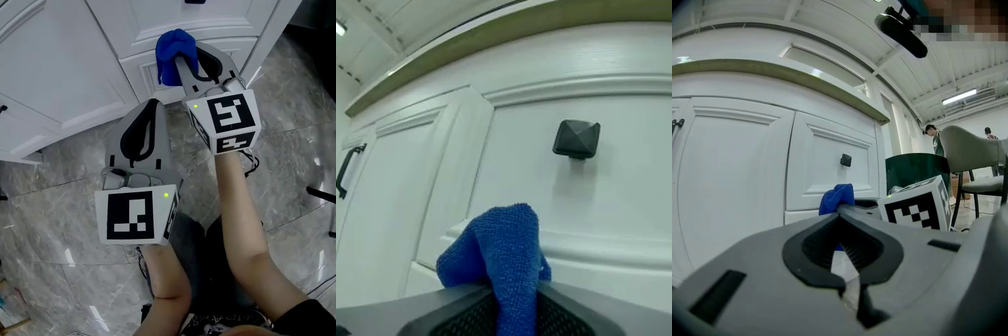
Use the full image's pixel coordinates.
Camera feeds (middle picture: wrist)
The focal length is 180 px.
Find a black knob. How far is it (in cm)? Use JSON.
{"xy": [575, 136], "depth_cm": 11.9}
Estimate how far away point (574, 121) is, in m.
0.124
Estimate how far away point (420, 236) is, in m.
0.163
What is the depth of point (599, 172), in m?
0.124
